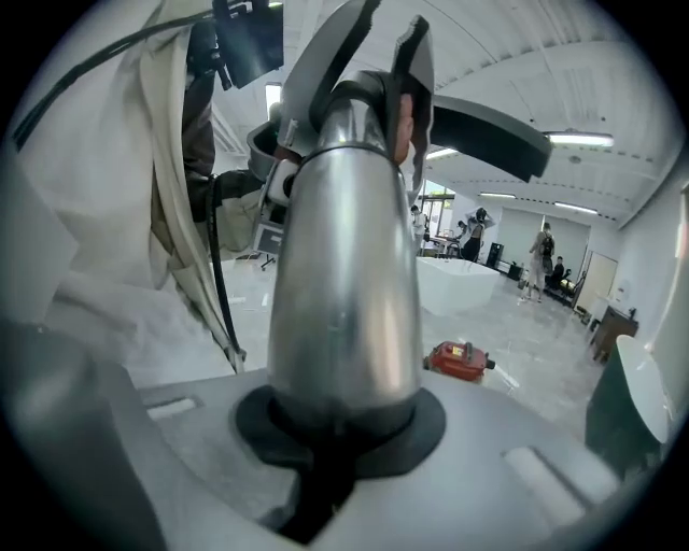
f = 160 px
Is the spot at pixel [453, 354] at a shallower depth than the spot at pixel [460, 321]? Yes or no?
yes

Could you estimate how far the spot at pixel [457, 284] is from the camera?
171 cm

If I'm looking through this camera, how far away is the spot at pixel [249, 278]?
229 cm

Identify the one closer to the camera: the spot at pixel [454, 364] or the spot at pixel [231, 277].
the spot at pixel [454, 364]

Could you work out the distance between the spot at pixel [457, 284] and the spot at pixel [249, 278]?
288 cm

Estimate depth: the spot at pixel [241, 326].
131 cm

